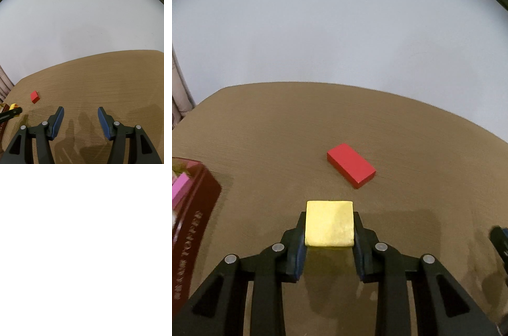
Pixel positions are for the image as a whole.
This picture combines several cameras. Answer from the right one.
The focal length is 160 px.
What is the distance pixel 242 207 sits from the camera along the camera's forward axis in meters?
0.17

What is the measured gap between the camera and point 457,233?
0.521ft

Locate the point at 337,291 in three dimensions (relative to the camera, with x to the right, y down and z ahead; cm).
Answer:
(0.0, 11.7, 12.0)

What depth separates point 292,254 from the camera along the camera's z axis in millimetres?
69

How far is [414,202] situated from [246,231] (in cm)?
20.5

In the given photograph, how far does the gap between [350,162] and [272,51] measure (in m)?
0.40

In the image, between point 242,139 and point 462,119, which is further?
point 462,119

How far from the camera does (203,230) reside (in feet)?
0.45

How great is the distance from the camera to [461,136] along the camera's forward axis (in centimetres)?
28.7

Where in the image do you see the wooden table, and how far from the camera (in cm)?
(279,145), 23.7 cm

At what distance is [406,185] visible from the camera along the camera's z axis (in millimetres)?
203

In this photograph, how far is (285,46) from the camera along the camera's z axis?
0.32 m

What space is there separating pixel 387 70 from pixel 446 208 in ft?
1.03

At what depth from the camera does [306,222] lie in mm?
94

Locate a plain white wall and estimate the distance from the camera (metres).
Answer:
[331,45], 0.303 metres

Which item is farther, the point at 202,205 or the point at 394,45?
the point at 394,45

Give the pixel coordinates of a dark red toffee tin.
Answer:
(187, 228)

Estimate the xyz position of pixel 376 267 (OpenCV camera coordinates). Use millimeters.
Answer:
(18, 47, 64)

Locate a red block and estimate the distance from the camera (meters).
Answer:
(351, 169), 0.194 meters

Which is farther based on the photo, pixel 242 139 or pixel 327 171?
pixel 242 139

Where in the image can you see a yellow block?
(329, 223)

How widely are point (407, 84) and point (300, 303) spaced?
443 mm
